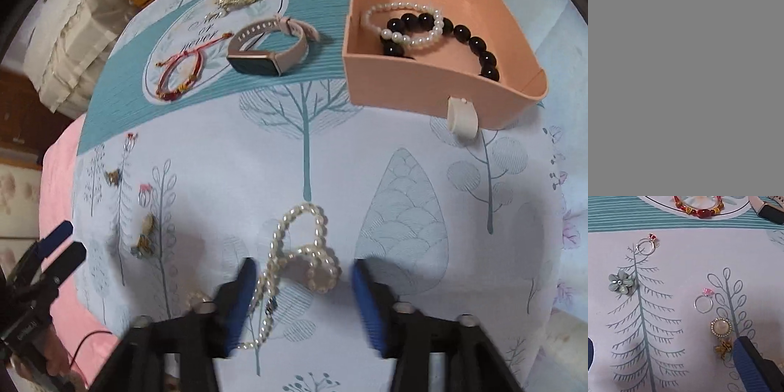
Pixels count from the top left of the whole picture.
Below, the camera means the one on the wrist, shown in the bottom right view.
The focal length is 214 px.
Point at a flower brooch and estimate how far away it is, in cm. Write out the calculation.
Pixel: (620, 282)
Endpoints: (609, 275), (629, 289)
Size in pixels = sqrt((629 - 609)^2 + (289 - 275)^2) = 24 px
Physical size: about 2.3 cm
Distance = focal length * physical size / size in pixels = 214 * 2.3 / 24 = 20.5 cm
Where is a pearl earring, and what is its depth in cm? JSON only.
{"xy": [721, 333], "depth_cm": 18.4}
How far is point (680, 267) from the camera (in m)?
0.204
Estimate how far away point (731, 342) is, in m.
0.183
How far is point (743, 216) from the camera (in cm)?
24.3
